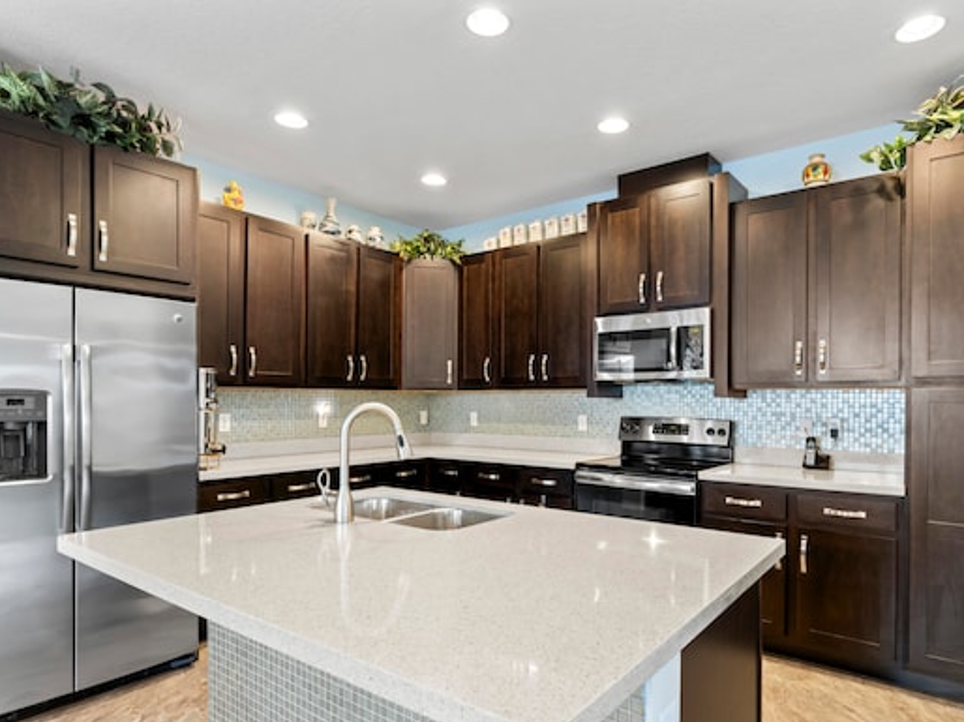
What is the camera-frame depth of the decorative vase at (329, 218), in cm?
416.8
